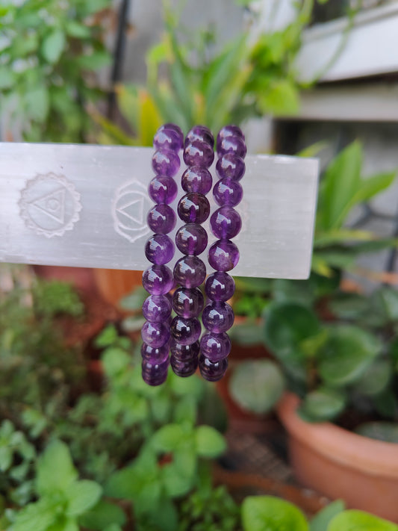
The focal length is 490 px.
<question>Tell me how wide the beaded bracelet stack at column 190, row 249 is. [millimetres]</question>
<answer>23 mm.</answer>
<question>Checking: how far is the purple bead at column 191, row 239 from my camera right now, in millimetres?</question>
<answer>121 mm.</answer>
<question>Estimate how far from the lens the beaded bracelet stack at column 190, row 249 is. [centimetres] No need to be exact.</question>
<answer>12 cm.</answer>
